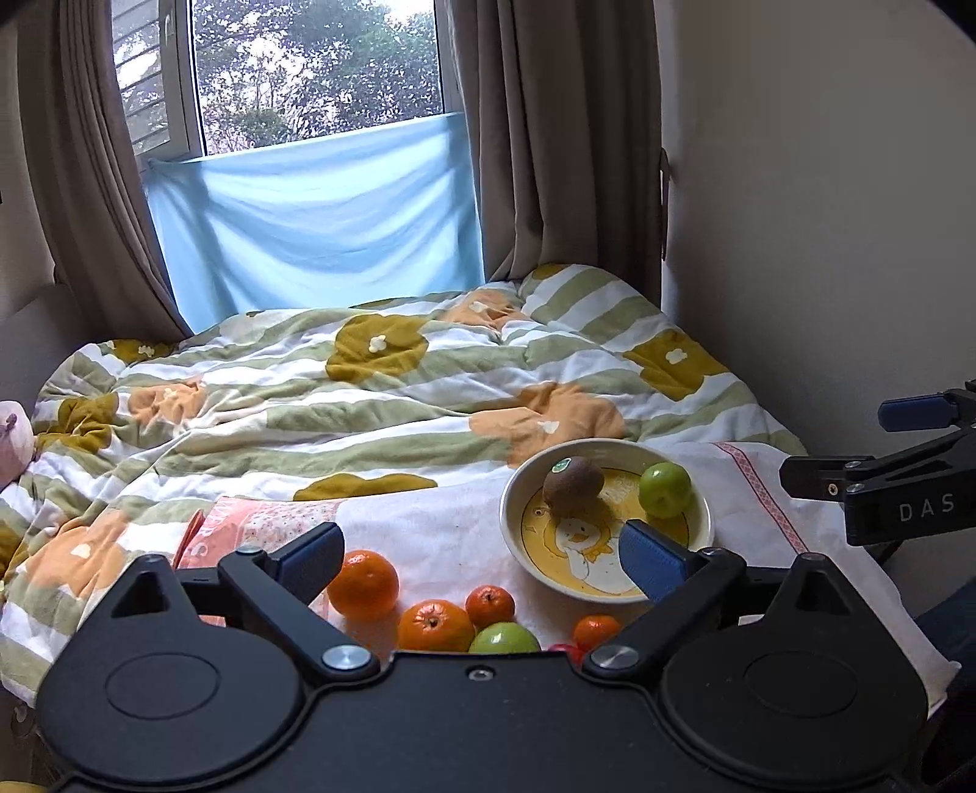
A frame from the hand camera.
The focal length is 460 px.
Working right-to-left across the frame, which of the brown kiwi and the orange located at (x=364, y=590) gets handled last, the orange located at (x=364, y=590) or the brown kiwi?
The orange

Placing cropped thumbnails of the orange located at (x=364, y=590) and the brown kiwi side by side in their original left-to-right order, which would be at the left end, the brown kiwi or the orange located at (x=364, y=590)?
The orange

